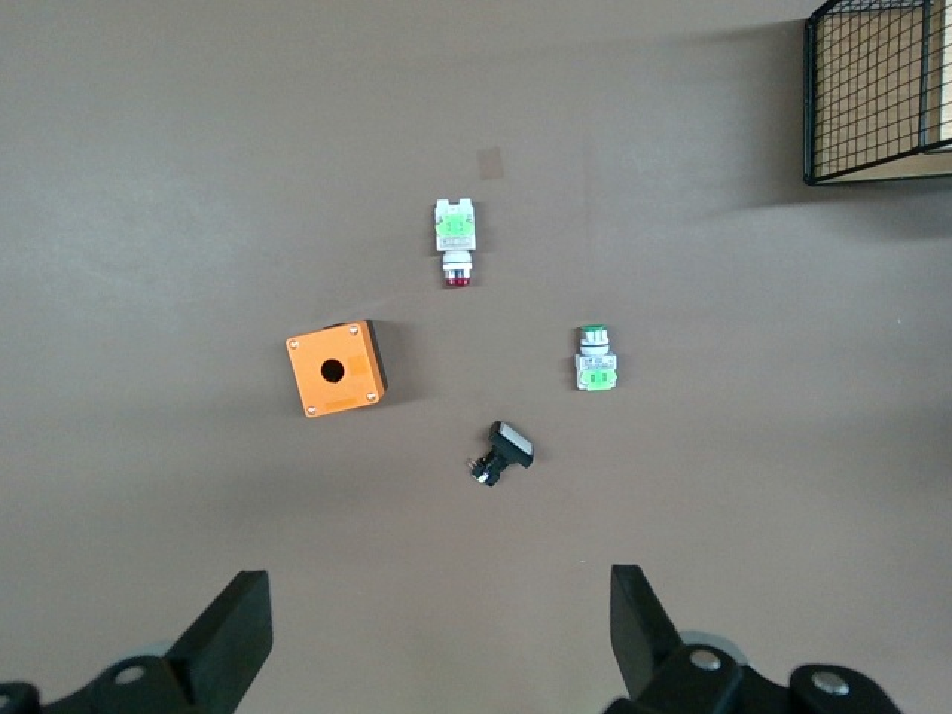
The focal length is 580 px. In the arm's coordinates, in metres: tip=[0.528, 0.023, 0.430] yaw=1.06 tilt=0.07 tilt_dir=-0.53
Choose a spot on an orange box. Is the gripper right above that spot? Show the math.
Orange box: at (335, 360)
Going straight down, the gripper lands at: (471, 356)
Offset right in the picture ≈ -0.127 m
Offset up in the picture ≈ 0.007 m
Picture right, in the arm's axes = (cos(yaw), sin(yaw)) = (cos(1.06), sin(1.06)) = (0.489, 0.872)
Picture up, in the arm's axes = (-sin(yaw), cos(yaw)) = (-0.872, 0.489)
Move = offset right × picture right + offset up × picture up = -0.127 × (0.489, 0.872) + 0.007 × (-0.872, 0.489) = (-0.068, -0.107) m
Target = tip + move = (0.528, 0.023) + (-0.068, -0.107) = (0.460, -0.084) m
Length of the move = √((-0.068)² + (-0.107)²) = 0.127 m
Lined up (within 0.02 m)? 0.127 ≥ 0.02, so no
